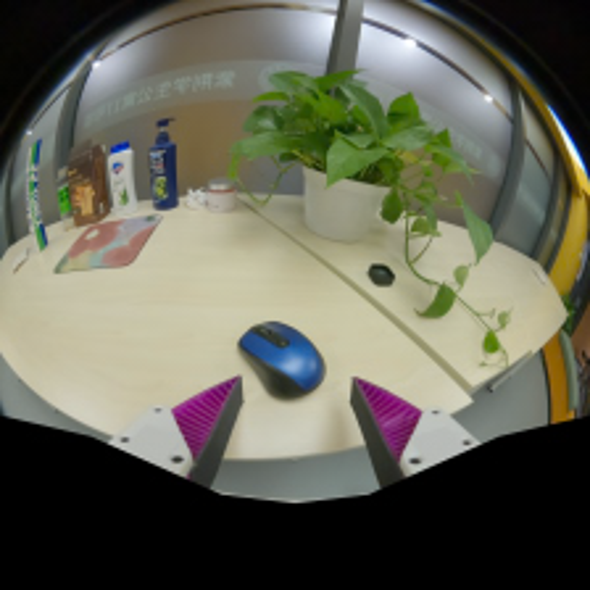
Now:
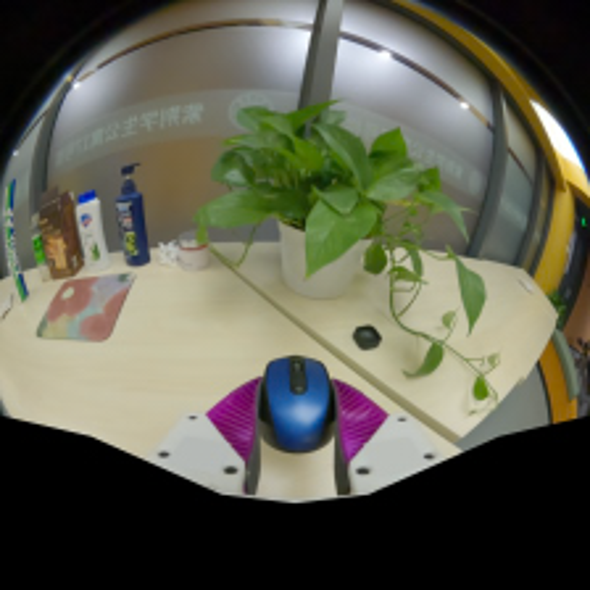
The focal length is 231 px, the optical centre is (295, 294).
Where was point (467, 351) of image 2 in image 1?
[478, 306]
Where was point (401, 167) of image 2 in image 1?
[415, 125]
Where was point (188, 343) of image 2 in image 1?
[210, 266]
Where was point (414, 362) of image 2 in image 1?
[425, 302]
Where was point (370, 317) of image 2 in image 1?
[385, 259]
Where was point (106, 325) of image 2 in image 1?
[130, 254]
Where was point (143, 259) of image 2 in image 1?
[171, 203]
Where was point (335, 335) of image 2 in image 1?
[351, 270]
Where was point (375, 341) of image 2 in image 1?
[388, 279]
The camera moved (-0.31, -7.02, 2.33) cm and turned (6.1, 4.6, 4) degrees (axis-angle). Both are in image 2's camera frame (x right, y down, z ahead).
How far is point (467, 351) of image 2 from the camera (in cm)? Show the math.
Match in image 1: (478, 306)
Lens distortion: too large to triangulate
Depth by eye ≈ 35.4 cm
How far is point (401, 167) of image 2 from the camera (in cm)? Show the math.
Match in image 1: (415, 125)
Lens distortion: too large to triangulate
Depth by eye ≈ 27.5 cm
